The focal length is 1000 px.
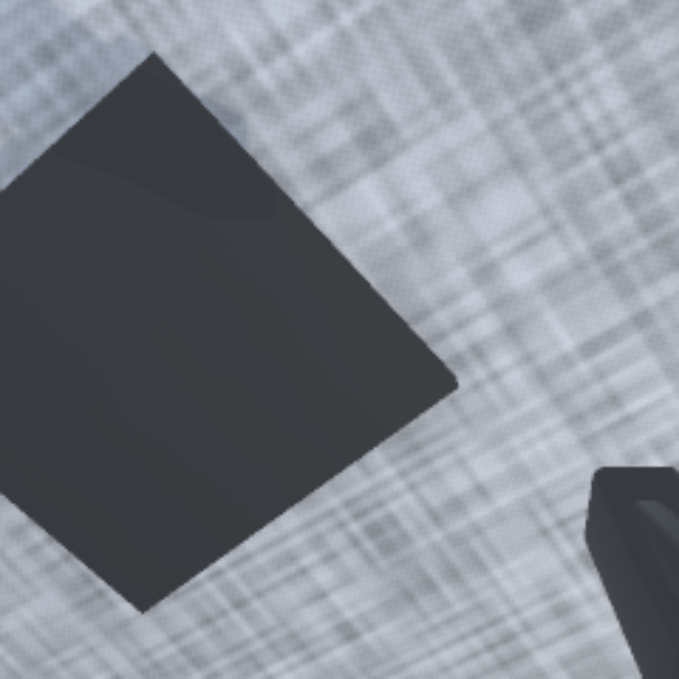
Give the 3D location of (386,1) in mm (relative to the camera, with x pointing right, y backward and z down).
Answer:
(6, -135, -47)

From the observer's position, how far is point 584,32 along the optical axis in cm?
13.8

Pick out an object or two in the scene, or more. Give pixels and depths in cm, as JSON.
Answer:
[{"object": "tile", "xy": [148, 343], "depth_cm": 15.4}]

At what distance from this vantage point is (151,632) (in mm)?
186

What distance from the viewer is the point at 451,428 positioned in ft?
0.550

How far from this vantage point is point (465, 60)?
13.9 cm

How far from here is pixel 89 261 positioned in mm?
147

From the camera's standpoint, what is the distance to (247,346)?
155 millimetres

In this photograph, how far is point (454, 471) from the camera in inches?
6.76

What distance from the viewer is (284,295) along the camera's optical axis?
15.1cm
